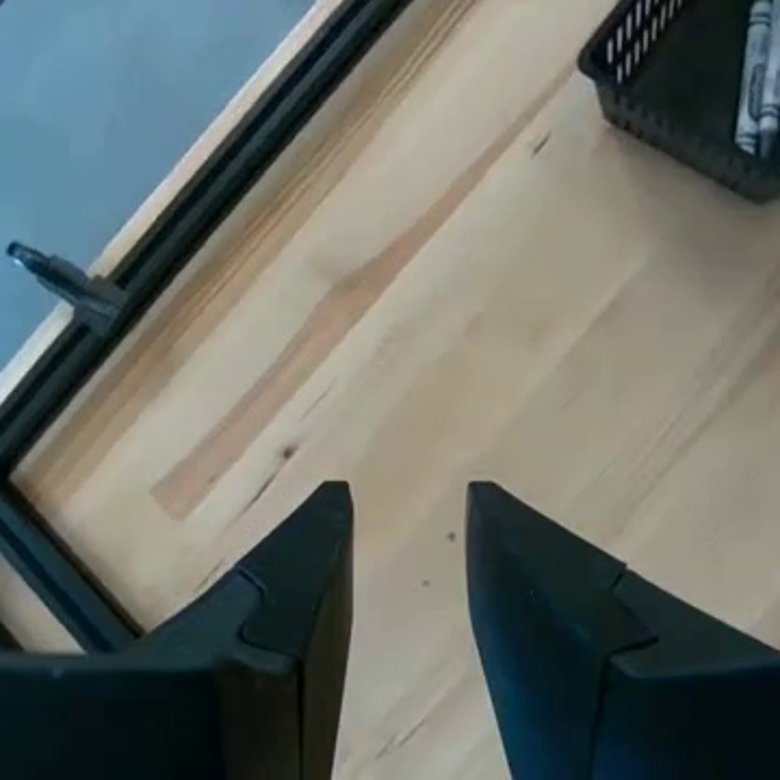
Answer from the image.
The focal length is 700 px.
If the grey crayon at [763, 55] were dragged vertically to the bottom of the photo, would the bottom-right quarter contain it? yes
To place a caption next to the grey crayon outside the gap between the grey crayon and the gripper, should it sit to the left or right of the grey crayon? right
